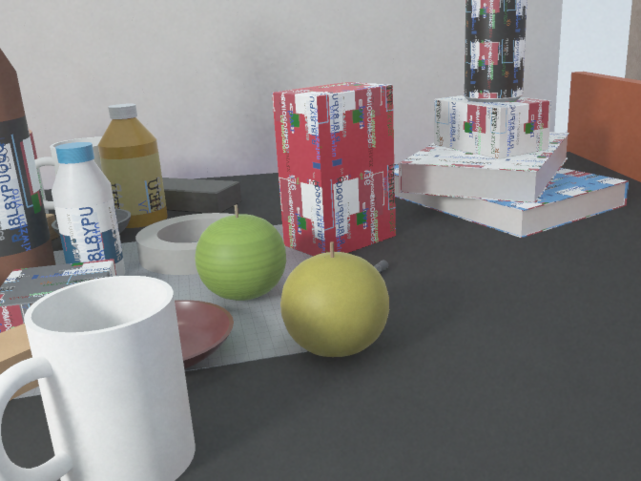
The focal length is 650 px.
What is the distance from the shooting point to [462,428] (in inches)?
14.06

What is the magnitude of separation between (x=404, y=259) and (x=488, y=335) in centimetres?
16.3

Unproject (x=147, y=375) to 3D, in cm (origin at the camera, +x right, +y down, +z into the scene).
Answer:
(-8.1, 6.3, 30.6)

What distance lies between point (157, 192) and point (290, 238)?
0.650 ft

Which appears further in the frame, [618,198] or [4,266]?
[618,198]

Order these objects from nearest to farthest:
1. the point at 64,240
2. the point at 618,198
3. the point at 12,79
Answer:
the point at 12,79, the point at 64,240, the point at 618,198

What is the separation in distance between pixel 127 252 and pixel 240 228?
0.209 meters

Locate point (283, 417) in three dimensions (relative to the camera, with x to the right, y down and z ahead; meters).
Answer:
(-0.021, 0.103, 0.377)

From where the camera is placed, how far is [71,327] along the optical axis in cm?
34.6

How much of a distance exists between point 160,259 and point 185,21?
0.525 m

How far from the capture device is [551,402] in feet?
1.229

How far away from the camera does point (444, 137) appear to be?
77.3 cm

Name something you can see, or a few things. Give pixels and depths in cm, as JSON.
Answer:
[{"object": "box", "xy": [336, 165], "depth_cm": 59.3}, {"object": "bottle", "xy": [133, 167], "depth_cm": 72.6}, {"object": "block", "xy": [200, 195], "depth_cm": 78.1}]

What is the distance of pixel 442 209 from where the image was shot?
74.0 cm

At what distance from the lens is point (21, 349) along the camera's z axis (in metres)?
0.417

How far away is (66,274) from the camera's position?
52.8 cm

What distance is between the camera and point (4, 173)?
537 mm
